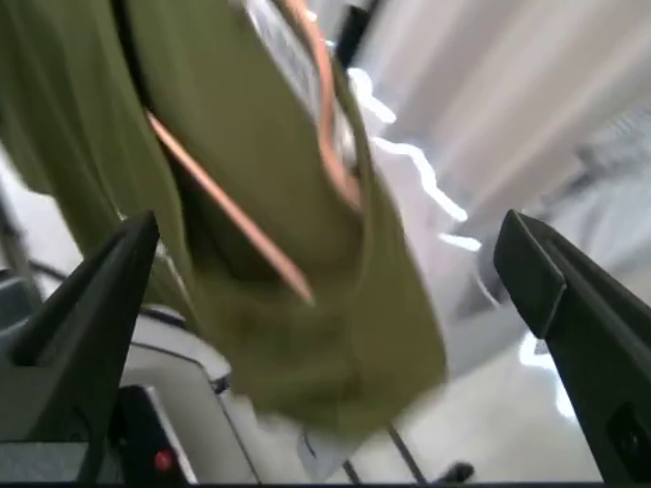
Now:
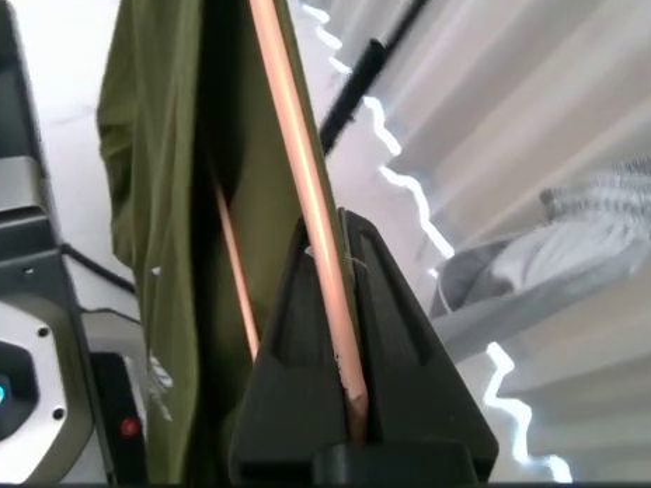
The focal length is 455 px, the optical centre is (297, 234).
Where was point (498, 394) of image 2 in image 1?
[535, 351]
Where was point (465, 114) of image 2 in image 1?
[454, 68]
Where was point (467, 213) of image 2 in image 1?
[473, 171]
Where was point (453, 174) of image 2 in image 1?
[452, 133]
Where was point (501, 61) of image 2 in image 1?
[485, 4]
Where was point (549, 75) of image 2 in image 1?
[539, 10]
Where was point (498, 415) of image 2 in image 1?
[539, 372]
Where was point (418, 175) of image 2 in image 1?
[415, 141]
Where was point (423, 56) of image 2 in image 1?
[400, 15]
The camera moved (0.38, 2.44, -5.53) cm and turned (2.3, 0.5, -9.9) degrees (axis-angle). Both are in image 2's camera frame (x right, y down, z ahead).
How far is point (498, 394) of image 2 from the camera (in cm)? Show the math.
In image 1: (535, 351)
Lens distortion: small
With the camera's turn undone = (535, 351) rotated by (-2.3, -0.5, 9.9) degrees = (508, 409)
Shift in y = 409 − 394 = 15 px
Pixels from centre = 409 − 234 = 175 px
Depth = (focal length × move down − pixels from centre × move ahead) ÷ shift = (455 × 2.44 − 175 × (-5.53)) ÷ 15 = (1110.2 − (-967.75)) ÷ 15 = 2077.95 ÷ 15 = 138.5 cm
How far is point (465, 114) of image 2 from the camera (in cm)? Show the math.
In image 1: (454, 68)
Lens distortion: small
With the camera's turn undone = (454, 68) rotated by (-2.3, -0.5, 9.9) degrees = (472, 117)
Shift in x = 472 − 465 = 7 px, too small to triangulate
Depth by eye ≈ 141.1 cm
